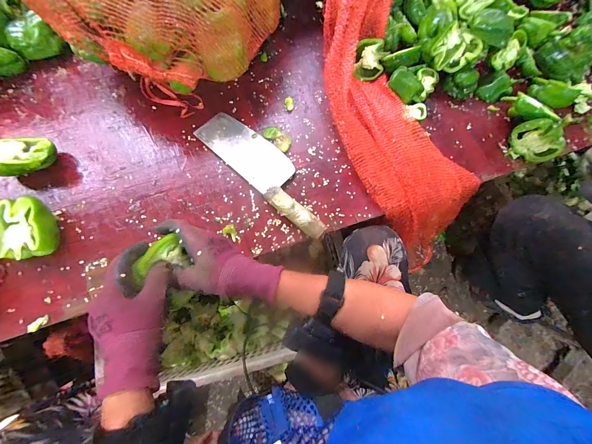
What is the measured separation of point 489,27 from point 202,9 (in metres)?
0.52

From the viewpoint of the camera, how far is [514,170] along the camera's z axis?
53.4 centimetres

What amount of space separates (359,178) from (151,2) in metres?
0.42

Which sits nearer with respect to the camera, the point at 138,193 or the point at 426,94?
the point at 138,193

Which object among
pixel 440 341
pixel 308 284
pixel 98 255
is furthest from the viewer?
pixel 98 255

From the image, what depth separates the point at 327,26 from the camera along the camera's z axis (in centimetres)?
54.0

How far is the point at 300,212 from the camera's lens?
46.6 centimetres

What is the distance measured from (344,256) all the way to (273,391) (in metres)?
0.21

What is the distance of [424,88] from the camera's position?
1.799 feet

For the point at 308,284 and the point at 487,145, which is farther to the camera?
the point at 487,145

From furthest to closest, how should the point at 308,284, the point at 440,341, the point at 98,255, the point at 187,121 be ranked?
1. the point at 187,121
2. the point at 98,255
3. the point at 308,284
4. the point at 440,341

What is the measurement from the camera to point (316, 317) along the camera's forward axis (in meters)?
0.33

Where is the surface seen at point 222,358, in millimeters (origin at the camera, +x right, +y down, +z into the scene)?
(-157, 292, 571)

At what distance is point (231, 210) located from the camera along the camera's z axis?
0.49 metres

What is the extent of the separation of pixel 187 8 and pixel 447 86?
1.676 ft

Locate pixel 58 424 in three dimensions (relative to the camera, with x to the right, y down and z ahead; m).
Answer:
(-0.329, 0.281, 0.369)

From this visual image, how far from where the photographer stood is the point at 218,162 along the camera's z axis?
513 mm

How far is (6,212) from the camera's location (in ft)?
1.44

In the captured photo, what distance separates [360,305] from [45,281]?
20.55 inches

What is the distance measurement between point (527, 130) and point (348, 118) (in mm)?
332

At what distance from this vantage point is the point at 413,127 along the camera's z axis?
19.99 inches

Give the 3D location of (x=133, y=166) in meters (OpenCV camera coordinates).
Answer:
(-0.311, -0.106, 0.508)
